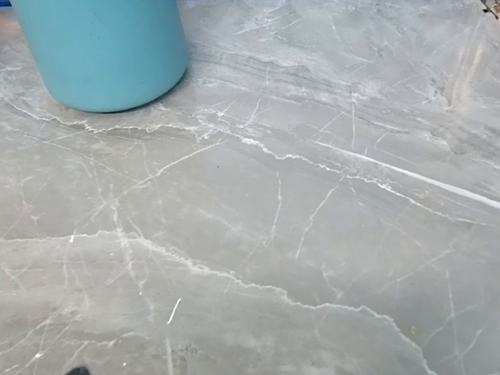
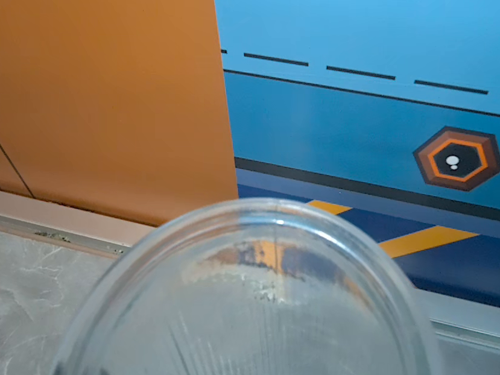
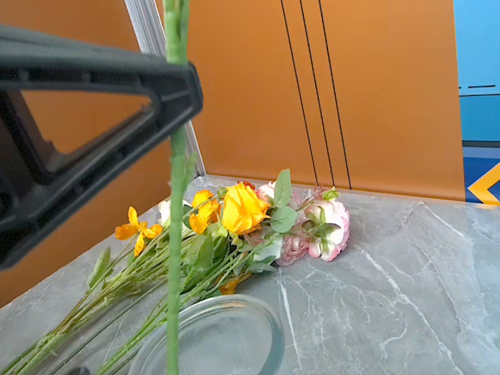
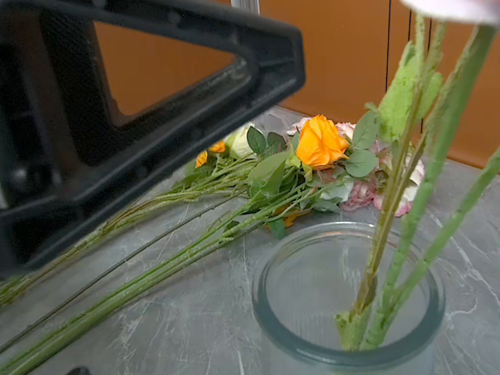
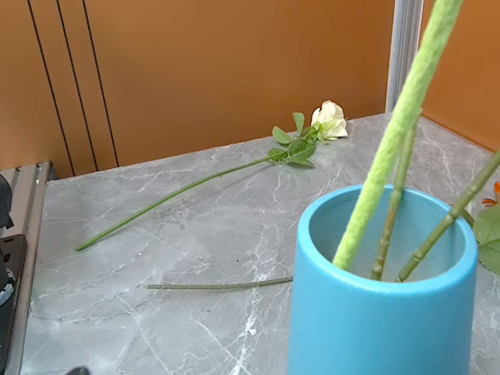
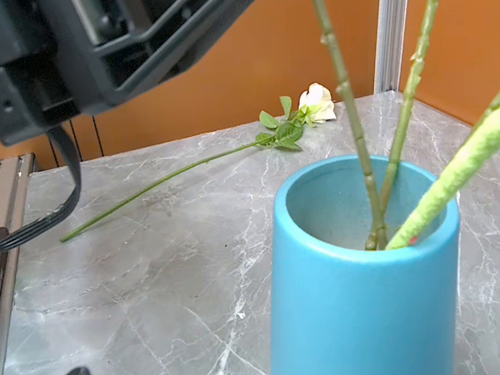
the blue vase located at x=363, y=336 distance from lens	5 inches.
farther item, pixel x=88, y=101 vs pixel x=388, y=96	Pixel x=388, y=96.
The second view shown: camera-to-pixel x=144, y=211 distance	14 inches.
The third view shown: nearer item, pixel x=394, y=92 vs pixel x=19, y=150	Pixel x=19, y=150.
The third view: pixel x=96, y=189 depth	5 inches.
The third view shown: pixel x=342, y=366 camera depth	16 inches.
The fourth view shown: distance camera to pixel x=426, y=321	5 inches.
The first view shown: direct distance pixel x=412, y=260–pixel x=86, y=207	7 inches.
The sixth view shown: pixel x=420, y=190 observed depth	7 inches.
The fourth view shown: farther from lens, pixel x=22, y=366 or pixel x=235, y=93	Pixel x=22, y=366.
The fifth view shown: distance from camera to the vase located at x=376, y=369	6 inches.
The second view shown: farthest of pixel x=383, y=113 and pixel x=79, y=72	Pixel x=79, y=72.
